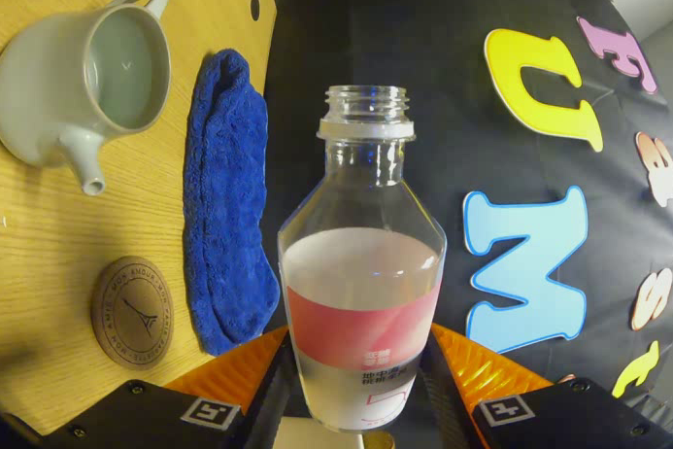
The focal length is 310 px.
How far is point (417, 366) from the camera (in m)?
0.117
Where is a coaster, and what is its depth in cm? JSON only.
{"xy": [131, 304], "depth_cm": 15.3}
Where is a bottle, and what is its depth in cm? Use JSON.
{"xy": [359, 239], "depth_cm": 9.2}
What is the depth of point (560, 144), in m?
0.523
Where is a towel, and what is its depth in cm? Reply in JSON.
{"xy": [230, 280], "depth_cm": 26.4}
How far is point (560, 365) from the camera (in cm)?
43.4
